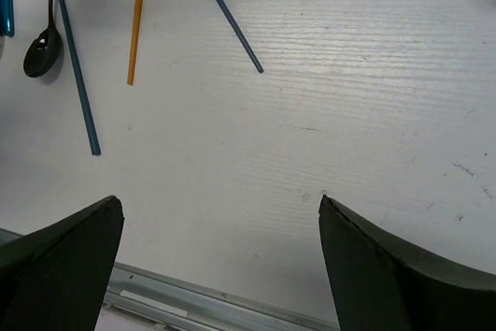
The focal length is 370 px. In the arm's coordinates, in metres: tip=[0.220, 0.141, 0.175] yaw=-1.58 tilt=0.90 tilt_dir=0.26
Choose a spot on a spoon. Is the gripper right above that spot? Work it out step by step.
Spoon: pixel (43, 51)
Where the gripper would land: (292, 178)
Offset right in the picture ≈ -0.244 m
Offset up in the picture ≈ 0.121 m
Picture right, in the arm's axes = (cos(yaw), sin(yaw)) = (cos(-1.58), sin(-1.58)) = (-0.009, -1.000)
Picture up, in the arm's axes = (-sin(yaw), cos(yaw)) = (1.000, -0.009)
Move = offset right × picture right + offset up × picture up = -0.244 × (-0.009, -1.000) + 0.121 × (1.000, -0.009) = (0.123, 0.243) m
Goal = tip + move = (0.220, 0.141) + (0.123, 0.243) = (0.343, 0.384) m
Distance to move = √(0.123² + 0.243²) = 0.272 m
Lined up (within 0.02 m)? 0.272 ≥ 0.02, so no
